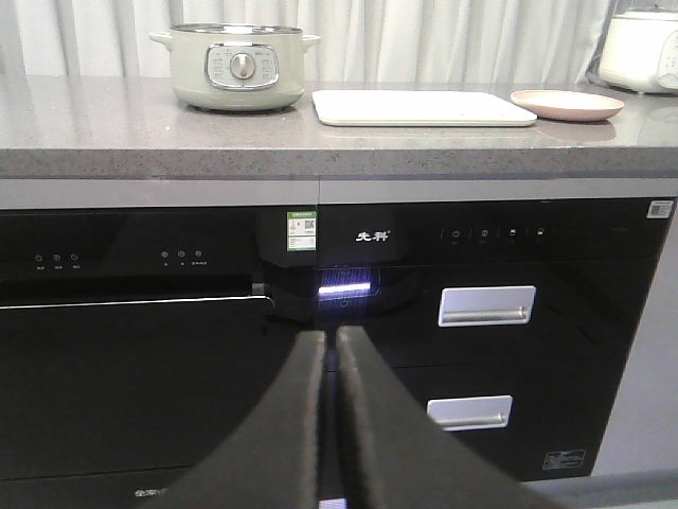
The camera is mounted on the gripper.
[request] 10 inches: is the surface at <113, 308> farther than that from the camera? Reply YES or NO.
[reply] YES
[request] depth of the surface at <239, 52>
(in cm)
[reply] Roughly 85.2 centimeters from the viewpoint.
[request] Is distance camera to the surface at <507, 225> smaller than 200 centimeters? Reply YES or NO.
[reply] YES
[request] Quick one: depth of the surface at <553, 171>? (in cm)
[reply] Around 79.4 centimeters.
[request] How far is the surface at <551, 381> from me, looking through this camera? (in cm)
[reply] It's roughly 99.0 centimeters from the lens.
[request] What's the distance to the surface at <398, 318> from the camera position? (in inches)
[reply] Roughly 35.0 inches from the viewpoint.
